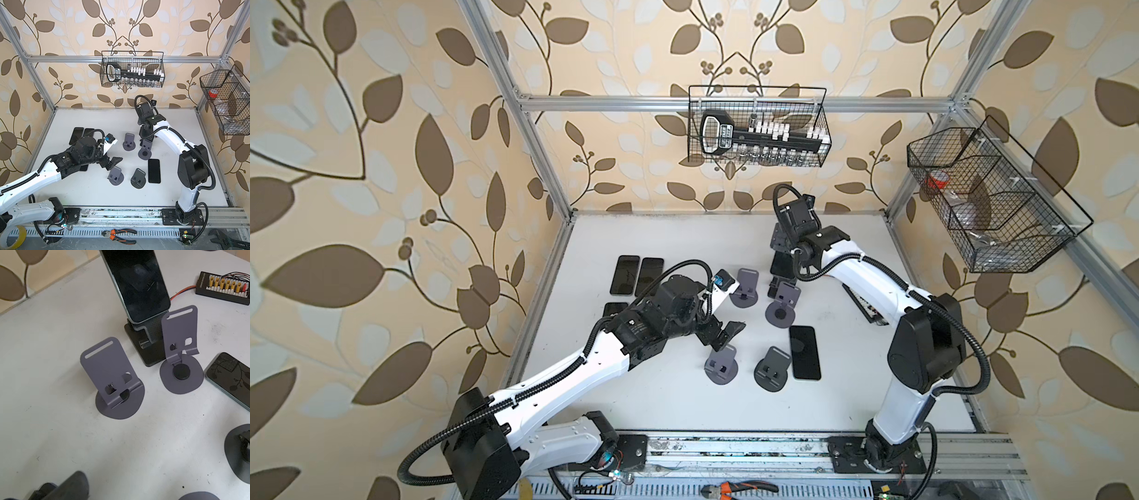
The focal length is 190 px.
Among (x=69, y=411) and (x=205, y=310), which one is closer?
(x=69, y=411)

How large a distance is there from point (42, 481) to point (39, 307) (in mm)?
356

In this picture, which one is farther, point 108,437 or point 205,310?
point 205,310

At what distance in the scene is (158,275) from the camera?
0.276 metres

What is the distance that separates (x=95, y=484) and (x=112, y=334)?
266 mm

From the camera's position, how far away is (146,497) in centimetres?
27.1

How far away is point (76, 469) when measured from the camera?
1.034ft

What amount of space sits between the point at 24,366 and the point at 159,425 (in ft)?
0.925

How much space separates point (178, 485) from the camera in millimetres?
266

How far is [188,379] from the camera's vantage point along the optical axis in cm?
34.1

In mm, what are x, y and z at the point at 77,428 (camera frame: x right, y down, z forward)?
(-71, 82, 347)

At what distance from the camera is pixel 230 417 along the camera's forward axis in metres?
0.290

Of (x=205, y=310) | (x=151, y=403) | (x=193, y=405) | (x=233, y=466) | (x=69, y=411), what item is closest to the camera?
(x=233, y=466)

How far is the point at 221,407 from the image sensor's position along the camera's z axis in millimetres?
302

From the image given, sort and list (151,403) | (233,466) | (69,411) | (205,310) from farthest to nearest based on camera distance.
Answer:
(205,310) > (69,411) > (151,403) > (233,466)

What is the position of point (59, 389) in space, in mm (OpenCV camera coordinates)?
(-109, 25, 391)

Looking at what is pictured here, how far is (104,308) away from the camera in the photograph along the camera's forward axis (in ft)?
1.563

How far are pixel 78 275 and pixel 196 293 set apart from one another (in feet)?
1.028

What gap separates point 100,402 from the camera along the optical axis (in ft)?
1.174

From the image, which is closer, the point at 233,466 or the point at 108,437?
the point at 233,466

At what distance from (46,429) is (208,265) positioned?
0.533m

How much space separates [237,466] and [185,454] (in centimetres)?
8.2

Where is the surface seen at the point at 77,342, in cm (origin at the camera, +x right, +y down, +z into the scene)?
(-9.0, -6.2, 43.9)
